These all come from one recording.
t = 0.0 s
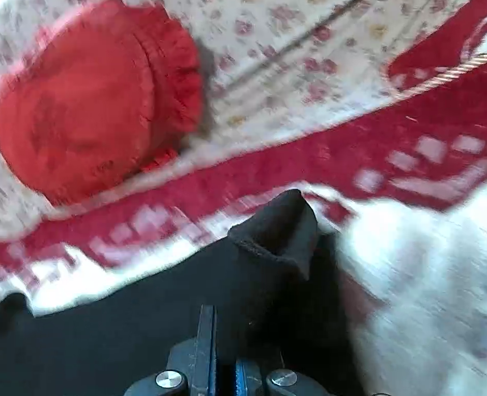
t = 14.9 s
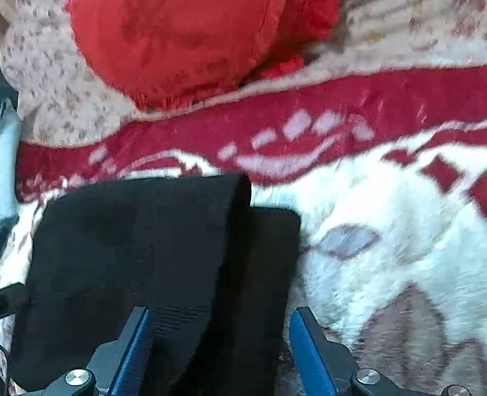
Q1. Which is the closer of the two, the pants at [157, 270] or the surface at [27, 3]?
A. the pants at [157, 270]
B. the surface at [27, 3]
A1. A

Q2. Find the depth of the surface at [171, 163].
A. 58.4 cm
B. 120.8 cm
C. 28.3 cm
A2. C

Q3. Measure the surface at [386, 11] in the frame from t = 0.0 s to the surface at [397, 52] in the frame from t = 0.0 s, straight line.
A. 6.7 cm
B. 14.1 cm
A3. A

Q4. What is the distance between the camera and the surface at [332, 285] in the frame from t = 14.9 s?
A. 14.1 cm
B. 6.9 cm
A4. A

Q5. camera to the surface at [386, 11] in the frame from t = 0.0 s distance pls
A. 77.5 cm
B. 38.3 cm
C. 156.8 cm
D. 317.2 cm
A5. B

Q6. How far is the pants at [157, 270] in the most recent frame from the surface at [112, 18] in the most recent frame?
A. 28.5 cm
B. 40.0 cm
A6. B

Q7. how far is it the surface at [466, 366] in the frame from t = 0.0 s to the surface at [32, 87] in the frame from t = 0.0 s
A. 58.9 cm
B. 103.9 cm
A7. A

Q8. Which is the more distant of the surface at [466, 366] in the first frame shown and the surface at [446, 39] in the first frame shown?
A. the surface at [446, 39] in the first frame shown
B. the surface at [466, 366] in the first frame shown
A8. A

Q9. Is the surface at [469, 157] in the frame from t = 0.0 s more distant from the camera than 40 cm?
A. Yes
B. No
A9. B

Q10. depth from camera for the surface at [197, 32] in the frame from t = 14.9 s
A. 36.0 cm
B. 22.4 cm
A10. A

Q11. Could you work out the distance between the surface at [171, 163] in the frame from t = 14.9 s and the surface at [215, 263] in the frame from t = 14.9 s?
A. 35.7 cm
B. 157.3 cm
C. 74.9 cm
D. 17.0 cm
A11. D

